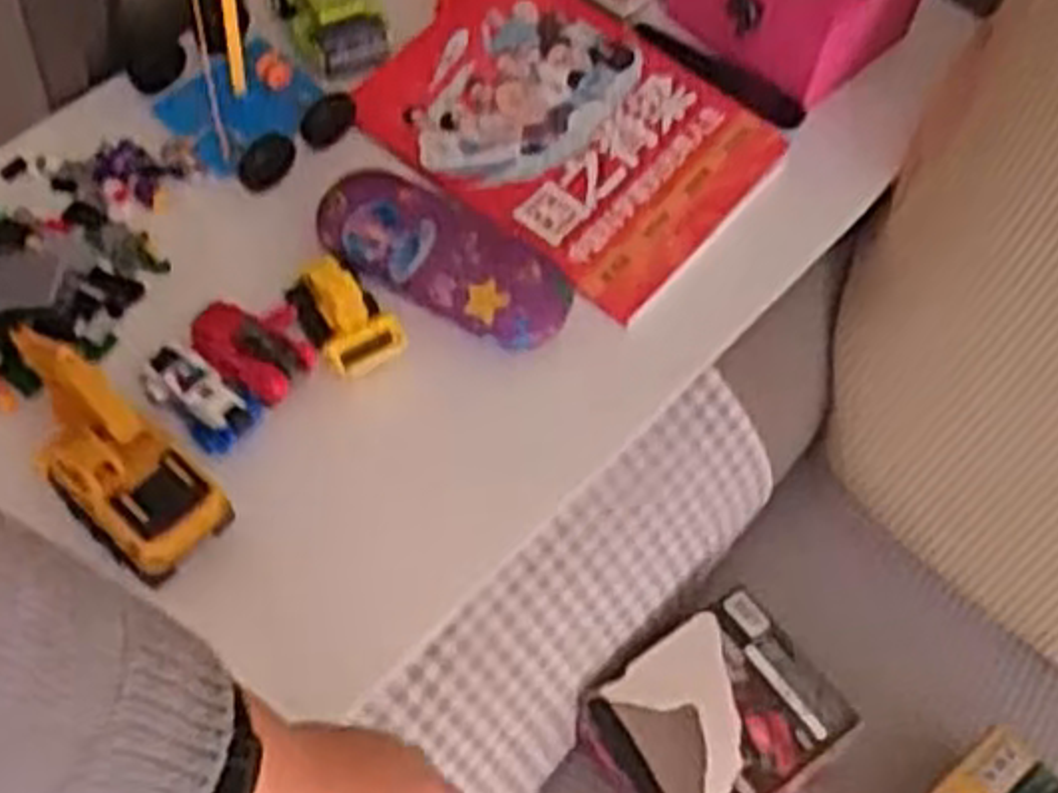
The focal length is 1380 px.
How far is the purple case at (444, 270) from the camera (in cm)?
78.7
